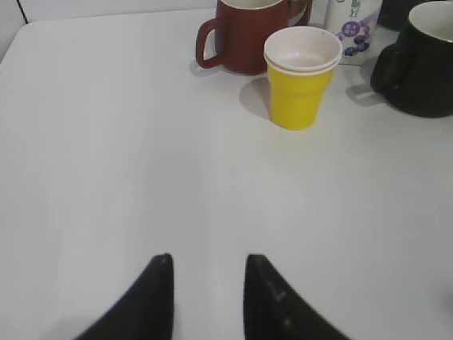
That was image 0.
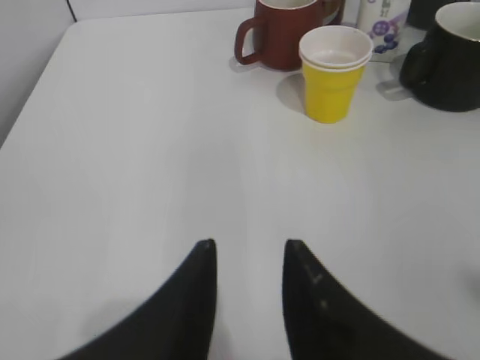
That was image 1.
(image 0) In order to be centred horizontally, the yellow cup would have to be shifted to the left.
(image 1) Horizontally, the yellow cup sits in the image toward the right.
